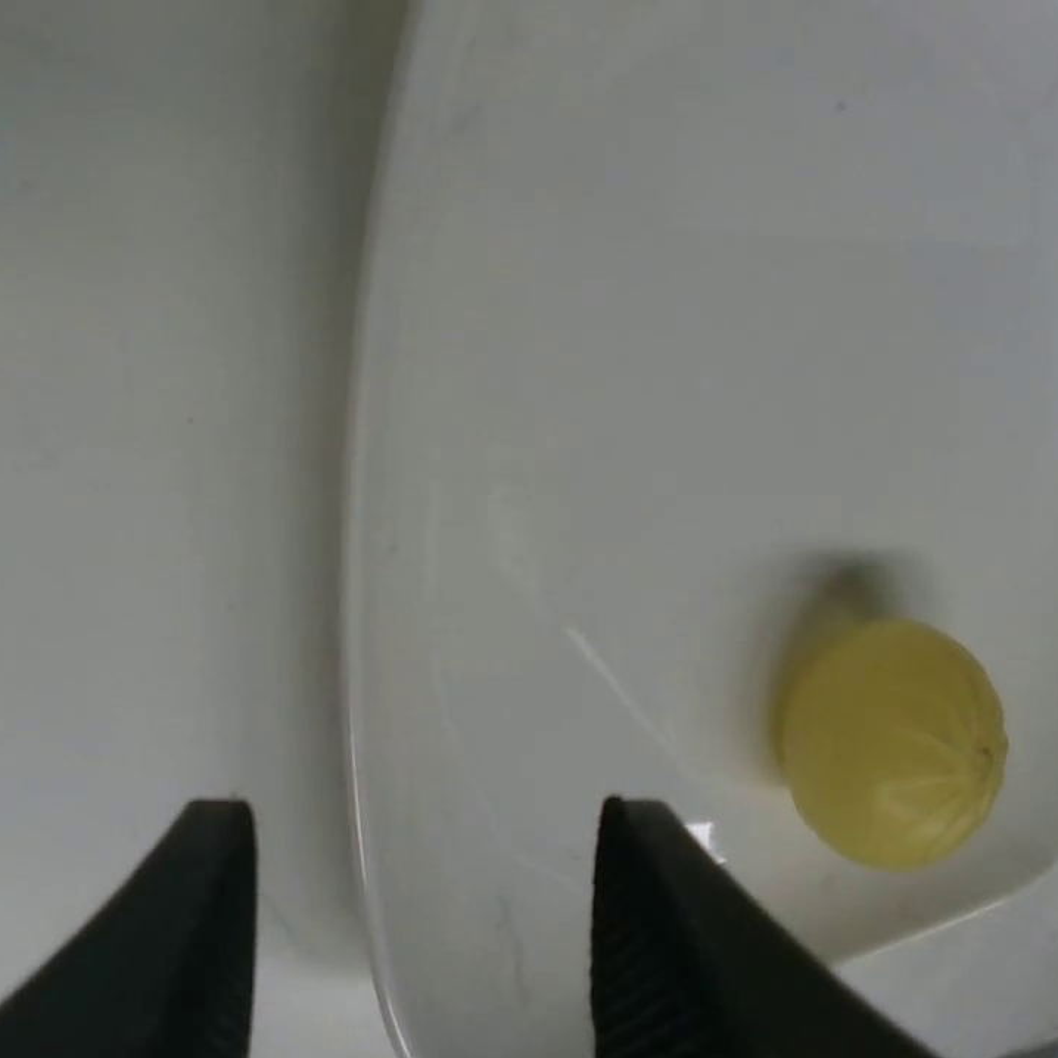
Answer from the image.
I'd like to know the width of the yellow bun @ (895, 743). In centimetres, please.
4.9 cm
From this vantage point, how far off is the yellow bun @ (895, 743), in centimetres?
28.1 cm
